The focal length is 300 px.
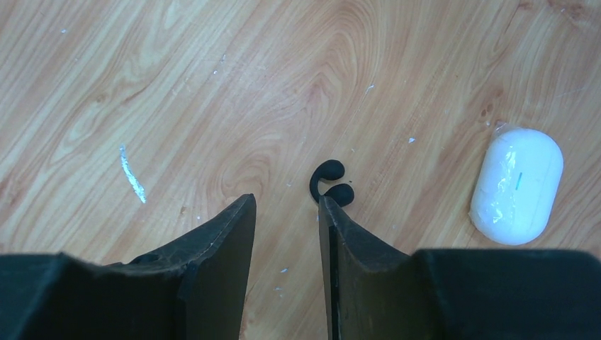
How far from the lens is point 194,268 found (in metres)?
0.067

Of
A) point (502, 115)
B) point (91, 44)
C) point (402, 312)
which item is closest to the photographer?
point (402, 312)

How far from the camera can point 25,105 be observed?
0.162 meters

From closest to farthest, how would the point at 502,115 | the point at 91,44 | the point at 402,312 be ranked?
the point at 402,312 → the point at 91,44 → the point at 502,115

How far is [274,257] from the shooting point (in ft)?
0.565

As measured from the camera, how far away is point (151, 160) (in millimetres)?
167

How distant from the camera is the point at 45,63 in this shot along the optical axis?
0.163 metres

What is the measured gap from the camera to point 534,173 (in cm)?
16.4

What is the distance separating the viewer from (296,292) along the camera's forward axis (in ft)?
0.566

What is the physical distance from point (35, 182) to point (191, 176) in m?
0.081

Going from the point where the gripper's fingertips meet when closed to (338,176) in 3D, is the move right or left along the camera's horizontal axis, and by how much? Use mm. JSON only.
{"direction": "right", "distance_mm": 29}

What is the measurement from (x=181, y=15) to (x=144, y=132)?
0.070 metres

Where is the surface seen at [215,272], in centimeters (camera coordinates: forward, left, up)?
(8.2, 2.2, -2.8)

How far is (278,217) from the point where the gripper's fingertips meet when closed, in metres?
0.026

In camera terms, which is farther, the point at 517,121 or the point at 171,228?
the point at 517,121

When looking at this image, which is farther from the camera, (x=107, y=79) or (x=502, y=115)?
(x=502, y=115)

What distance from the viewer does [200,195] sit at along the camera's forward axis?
0.555ft

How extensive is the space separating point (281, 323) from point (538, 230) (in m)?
0.151

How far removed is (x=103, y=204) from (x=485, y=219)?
210mm

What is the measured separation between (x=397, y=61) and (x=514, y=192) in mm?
99

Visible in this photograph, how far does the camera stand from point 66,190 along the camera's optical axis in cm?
16.2

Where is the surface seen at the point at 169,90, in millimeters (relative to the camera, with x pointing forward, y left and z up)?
(170, 71, 44)

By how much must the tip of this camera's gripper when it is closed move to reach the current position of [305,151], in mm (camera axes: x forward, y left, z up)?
(27, -11, 27)

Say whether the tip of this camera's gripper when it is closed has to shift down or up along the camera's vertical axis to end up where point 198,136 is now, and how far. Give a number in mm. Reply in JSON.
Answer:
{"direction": "up", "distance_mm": 36}

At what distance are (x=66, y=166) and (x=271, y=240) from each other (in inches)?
4.65

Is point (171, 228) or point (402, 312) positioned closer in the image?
point (402, 312)

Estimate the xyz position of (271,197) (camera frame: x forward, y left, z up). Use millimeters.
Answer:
(173, 15, -16)
